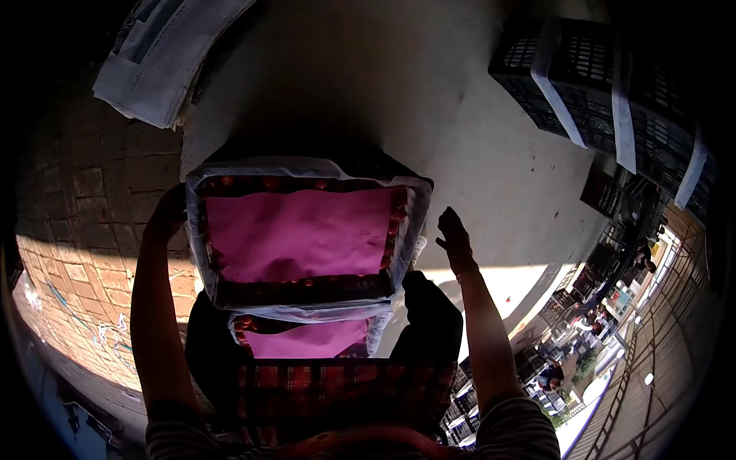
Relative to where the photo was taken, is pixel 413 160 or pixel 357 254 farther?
pixel 413 160

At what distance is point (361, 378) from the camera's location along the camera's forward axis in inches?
15.71

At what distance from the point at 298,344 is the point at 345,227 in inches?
15.14

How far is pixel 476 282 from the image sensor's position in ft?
1.220

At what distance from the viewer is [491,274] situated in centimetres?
128.6

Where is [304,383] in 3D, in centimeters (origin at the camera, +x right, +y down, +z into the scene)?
(-12.0, 28.0, 38.6)

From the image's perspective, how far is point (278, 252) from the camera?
0.498 metres

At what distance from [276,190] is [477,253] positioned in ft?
3.548

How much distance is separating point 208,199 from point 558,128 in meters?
1.260

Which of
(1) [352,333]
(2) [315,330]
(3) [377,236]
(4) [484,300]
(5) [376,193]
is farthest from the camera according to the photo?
(1) [352,333]

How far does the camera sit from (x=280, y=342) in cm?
60.0

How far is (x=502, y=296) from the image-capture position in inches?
59.38

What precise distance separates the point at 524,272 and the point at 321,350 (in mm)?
1554

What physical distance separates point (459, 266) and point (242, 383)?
1.571 ft

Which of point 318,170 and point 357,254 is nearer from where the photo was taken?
point 318,170

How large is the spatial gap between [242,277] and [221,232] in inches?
5.17

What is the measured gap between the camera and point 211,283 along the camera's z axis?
0.449 m

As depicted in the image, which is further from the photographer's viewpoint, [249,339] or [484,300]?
[249,339]

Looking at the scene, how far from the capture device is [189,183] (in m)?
0.318

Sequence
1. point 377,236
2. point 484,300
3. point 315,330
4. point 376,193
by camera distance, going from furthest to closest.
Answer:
1. point 315,330
2. point 377,236
3. point 376,193
4. point 484,300

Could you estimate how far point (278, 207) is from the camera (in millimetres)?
435

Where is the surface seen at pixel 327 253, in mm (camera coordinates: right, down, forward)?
(-89, 34, 541)

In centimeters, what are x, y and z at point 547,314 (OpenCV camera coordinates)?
(223.2, 92.5, 214.3)
